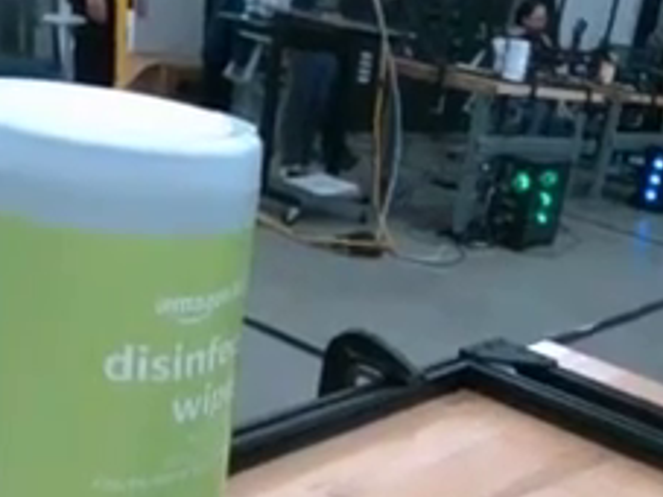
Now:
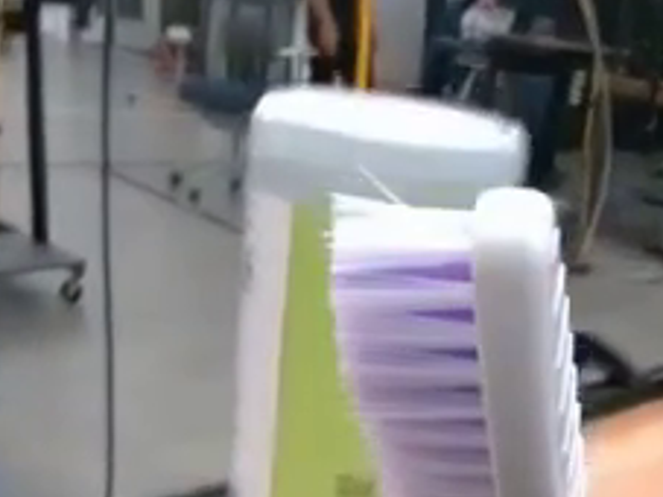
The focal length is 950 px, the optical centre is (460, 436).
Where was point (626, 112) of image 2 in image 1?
[414, 94]
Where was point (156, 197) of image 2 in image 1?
out of view
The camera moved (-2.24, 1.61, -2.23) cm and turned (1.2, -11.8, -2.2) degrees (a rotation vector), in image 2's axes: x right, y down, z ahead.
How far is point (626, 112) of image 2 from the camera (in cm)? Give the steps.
Match in image 1: (414, 94)
Lens distortion: small
Without the rotation = (414, 94) rotated by (-1.2, 11.8, 2.2) degrees = (623, 114)
Shift in x = 623 − 626 = -3 px, too small to triangulate
Depth by eye ≈ 493.5 cm
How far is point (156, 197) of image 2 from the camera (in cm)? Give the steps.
Match in image 1: out of view, so can't triangulate
Depth by eye ≈ 469.2 cm
